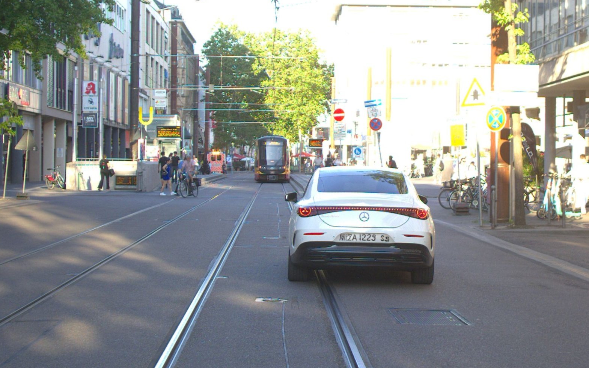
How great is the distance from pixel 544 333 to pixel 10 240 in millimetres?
13769

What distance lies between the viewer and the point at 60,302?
45.2 ft

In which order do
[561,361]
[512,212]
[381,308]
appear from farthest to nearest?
[512,212] > [381,308] > [561,361]

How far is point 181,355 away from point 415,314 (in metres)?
3.66

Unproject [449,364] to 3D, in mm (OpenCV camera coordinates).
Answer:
(1199, 1385, 9944)

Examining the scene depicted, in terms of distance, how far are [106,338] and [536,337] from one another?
380 cm

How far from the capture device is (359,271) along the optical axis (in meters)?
15.0

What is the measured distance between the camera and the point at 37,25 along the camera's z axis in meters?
39.2

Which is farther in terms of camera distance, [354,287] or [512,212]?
[512,212]

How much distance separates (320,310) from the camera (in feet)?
43.4

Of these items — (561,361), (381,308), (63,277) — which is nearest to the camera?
(561,361)

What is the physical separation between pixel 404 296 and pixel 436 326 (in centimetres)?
269

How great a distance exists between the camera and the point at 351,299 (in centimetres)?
1464

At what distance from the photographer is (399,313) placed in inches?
521

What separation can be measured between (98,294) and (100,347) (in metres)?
4.28

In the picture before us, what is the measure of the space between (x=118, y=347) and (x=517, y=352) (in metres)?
3.28

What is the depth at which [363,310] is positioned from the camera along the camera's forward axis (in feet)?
43.9

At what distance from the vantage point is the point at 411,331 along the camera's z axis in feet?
38.2

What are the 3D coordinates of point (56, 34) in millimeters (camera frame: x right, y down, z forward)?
(-7358, -4587, 39801)

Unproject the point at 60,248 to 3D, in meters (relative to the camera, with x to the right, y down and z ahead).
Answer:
(-4.02, 1.10, 22.14)

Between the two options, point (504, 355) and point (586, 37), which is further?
point (586, 37)

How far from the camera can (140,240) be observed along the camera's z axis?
24.5m

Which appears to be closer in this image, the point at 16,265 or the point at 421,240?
the point at 421,240
